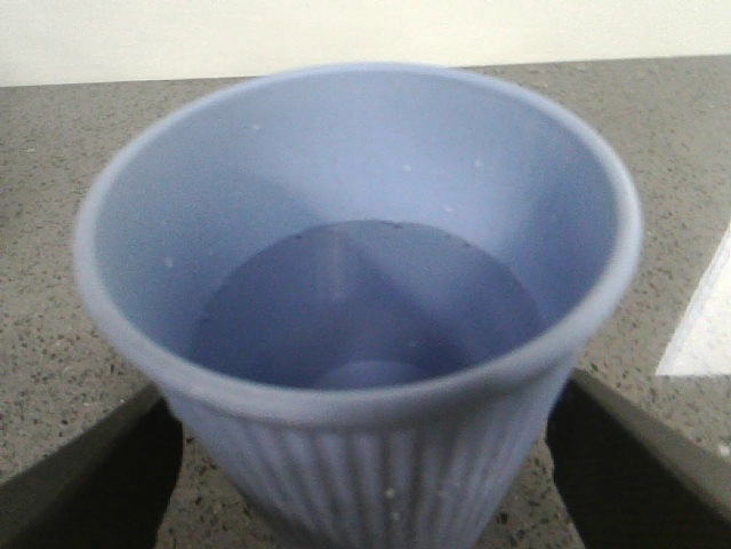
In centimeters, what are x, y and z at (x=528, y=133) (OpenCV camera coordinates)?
(2.8, -2.3, 10.0)

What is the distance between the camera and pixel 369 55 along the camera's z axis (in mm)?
361

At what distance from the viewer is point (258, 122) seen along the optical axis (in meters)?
0.113

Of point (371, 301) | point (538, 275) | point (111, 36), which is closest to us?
point (538, 275)

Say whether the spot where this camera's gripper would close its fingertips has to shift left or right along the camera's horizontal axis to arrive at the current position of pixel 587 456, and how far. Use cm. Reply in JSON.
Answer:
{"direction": "right", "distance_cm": 3.8}

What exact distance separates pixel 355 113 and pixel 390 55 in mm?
265

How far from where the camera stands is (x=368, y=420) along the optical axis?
6.1 centimetres

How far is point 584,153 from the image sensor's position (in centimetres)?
8.9

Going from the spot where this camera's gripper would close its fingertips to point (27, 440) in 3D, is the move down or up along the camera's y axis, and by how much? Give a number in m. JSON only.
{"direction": "down", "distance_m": 0.024}

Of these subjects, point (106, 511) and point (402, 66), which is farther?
point (402, 66)

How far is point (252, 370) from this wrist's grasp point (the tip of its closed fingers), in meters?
0.033

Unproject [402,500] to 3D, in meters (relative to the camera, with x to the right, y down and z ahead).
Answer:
(0.005, 0.033, 0.079)

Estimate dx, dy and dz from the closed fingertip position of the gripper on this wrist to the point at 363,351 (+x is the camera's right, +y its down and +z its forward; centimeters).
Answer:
(-0.2, -0.8, 3.2)

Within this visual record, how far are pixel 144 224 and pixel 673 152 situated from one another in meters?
0.267

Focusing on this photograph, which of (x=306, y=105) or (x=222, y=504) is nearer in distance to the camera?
(x=306, y=105)

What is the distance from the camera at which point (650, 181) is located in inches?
10.33

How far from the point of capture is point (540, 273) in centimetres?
10.2

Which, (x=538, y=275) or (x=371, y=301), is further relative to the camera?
(x=371, y=301)

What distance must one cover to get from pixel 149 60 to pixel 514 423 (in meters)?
0.369

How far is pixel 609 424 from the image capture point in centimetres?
9.1

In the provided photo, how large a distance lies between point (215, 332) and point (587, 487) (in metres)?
0.078

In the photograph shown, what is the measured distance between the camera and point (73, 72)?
1.221 feet

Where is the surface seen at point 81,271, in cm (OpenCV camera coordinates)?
(-3.9, 0.1, 7.6)

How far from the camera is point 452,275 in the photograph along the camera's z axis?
129 mm

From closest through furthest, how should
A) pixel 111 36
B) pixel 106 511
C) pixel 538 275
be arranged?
pixel 106 511 < pixel 538 275 < pixel 111 36

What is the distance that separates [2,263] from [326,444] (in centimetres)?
23.4

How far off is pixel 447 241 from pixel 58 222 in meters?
0.211
